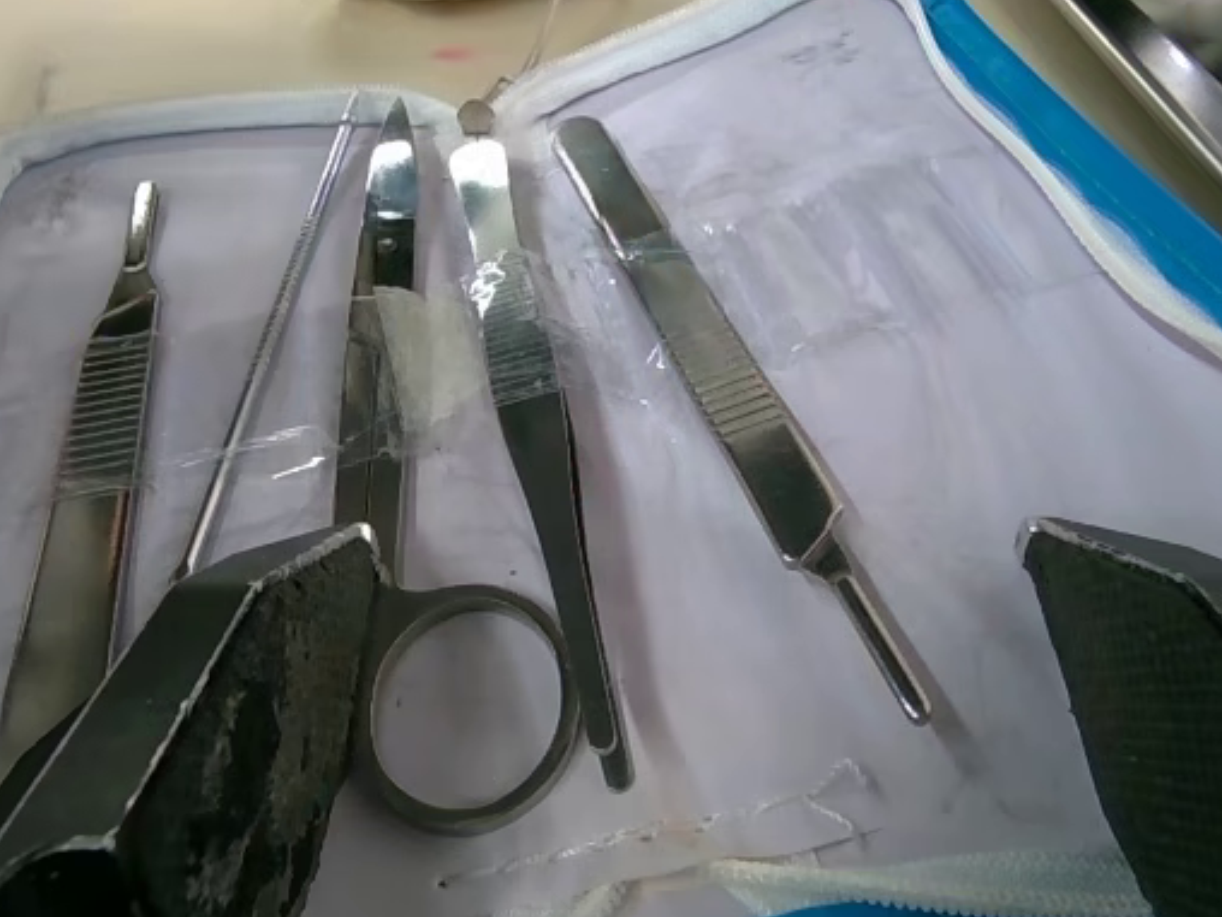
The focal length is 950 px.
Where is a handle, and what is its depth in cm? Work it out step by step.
Position in the image: (402, 614)
Endpoints: (466, 586), (466, 833)
Span in the image = 833 − 586 = 247 px
Actual span ≈ 2.7 cm
Depth = focal length × actual span ÷ span in the image = 950 × 2.7 ÷ 247 = 10.4 cm
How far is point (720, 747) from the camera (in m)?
0.096
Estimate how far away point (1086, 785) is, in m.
0.090
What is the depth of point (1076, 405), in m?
0.115
